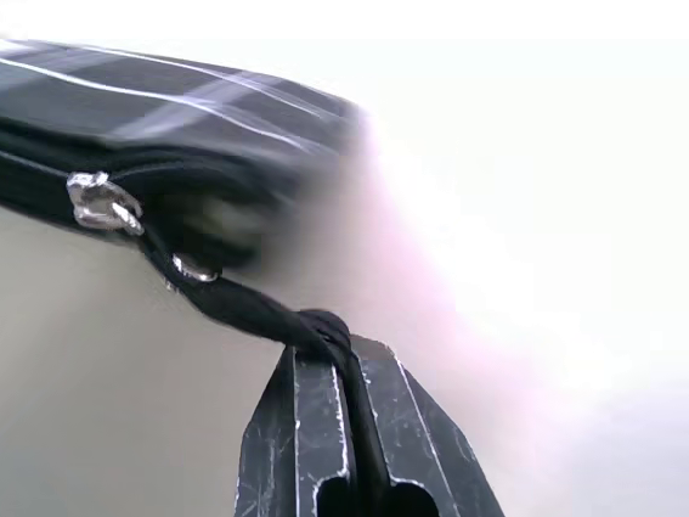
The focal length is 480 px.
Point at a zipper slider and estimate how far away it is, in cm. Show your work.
Position in the image: (103, 206)
Opposite edges: (72, 203), (139, 203)
Size in the image = 139 - 72 = 67 px
Real size ~ 1.3 cm
Distance from the camera = focal length * real size / size in the image = 480 * 1.3 / 67 = 9.3 cm
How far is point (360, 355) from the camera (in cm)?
7.5
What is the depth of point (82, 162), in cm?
9.4
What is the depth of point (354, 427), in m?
0.068
